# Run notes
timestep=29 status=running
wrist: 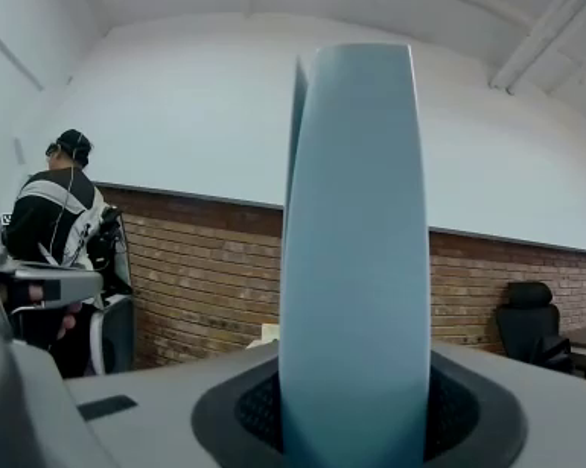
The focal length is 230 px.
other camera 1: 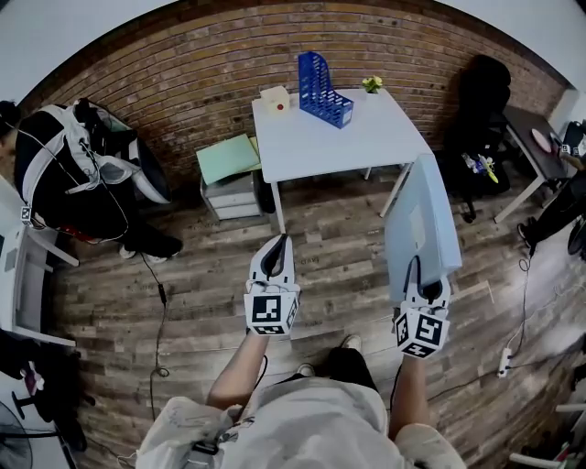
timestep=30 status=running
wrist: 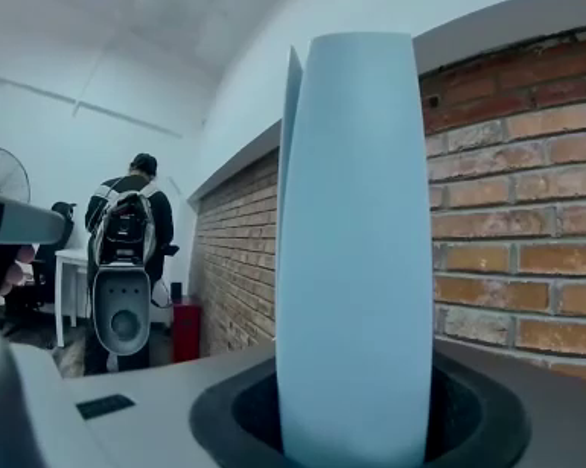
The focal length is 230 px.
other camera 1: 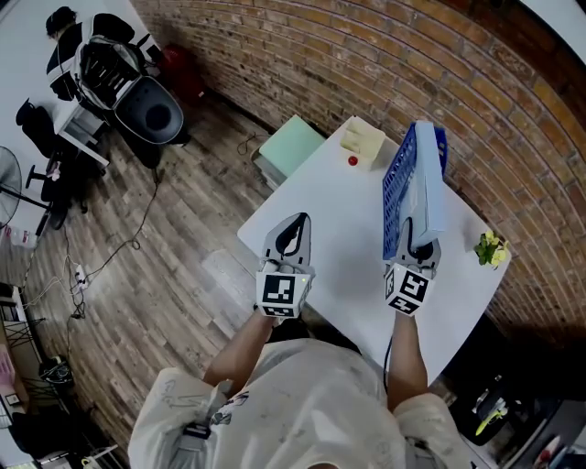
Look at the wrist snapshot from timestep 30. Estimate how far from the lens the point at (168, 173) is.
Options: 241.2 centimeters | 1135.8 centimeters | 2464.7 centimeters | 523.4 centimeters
241.2 centimeters
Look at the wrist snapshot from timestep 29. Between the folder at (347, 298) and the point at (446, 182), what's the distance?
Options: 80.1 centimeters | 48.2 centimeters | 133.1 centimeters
133.1 centimeters
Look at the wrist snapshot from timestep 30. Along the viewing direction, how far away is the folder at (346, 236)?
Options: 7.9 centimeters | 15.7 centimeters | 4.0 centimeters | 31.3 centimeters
7.9 centimeters
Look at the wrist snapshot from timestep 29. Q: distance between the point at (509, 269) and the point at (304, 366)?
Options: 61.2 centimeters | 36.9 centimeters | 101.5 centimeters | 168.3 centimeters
168.3 centimeters
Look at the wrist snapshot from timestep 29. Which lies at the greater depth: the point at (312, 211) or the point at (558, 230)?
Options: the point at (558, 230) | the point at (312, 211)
the point at (558, 230)
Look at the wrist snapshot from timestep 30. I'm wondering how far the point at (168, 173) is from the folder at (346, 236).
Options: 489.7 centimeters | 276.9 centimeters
276.9 centimeters
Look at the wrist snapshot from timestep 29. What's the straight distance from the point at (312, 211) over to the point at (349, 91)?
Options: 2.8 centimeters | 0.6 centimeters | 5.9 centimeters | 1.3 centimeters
5.9 centimeters
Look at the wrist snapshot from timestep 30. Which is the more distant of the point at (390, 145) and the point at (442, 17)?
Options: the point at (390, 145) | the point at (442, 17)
the point at (442, 17)
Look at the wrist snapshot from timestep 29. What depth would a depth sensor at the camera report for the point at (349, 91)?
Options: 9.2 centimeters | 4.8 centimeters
9.2 centimeters
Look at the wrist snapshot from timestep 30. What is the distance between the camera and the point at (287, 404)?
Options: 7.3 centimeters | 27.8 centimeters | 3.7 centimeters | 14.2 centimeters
7.3 centimeters
